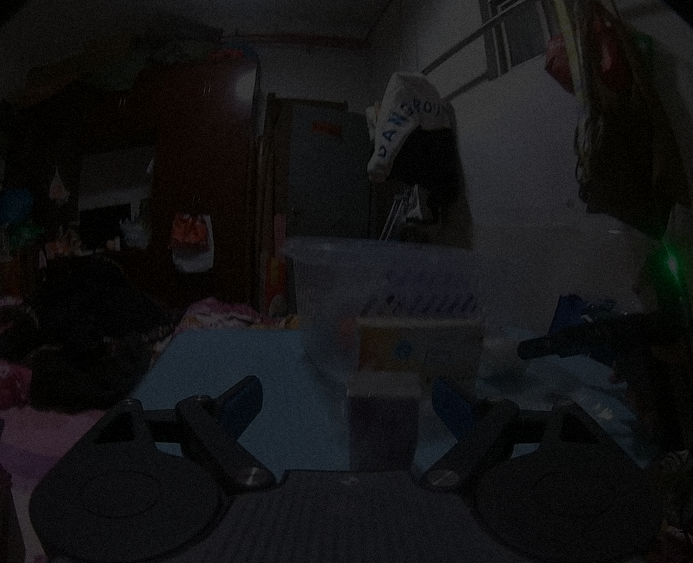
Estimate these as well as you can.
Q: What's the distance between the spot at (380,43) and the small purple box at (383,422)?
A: About 3.340 m.
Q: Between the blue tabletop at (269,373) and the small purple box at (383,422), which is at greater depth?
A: The farther one is the blue tabletop.
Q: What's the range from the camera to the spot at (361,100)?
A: That's 2.779 m.
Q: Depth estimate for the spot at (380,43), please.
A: About 2.293 m.
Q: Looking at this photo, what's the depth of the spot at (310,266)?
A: It's roughly 0.288 m from the lens.
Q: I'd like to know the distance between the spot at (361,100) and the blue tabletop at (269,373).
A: Roughly 3.280 m in a straight line.
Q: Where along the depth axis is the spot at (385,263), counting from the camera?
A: Roughly 0.271 m.
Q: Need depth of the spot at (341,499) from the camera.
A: I'd estimate 0.054 m.
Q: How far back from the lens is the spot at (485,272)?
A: Roughly 0.313 m from the viewpoint.
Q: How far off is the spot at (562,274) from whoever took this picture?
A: It's roughly 0.881 m from the lens.
